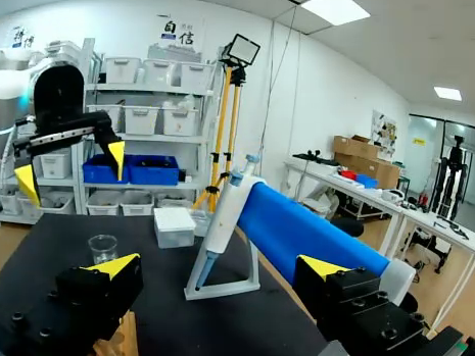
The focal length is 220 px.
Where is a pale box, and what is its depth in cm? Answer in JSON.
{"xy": [176, 224], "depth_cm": 57.2}
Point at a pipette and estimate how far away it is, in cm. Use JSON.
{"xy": [221, 213], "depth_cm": 28.6}
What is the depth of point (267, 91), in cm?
246.7
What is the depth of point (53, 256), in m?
0.41
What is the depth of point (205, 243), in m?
0.30
